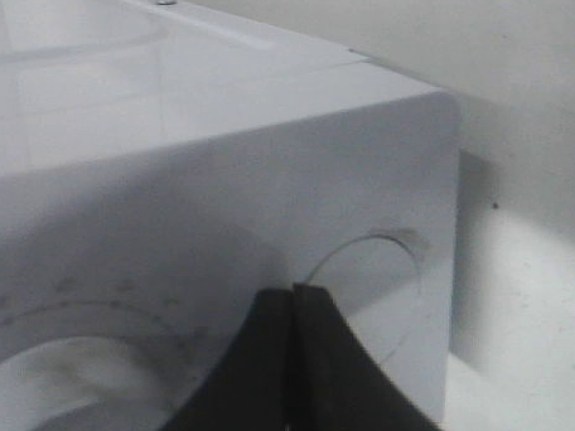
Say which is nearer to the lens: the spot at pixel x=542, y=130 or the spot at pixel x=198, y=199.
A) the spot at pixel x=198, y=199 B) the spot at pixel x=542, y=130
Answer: A)
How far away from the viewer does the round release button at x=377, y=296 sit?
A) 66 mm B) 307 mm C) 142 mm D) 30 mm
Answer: C)
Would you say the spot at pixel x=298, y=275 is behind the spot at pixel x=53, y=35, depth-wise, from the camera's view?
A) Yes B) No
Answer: B)
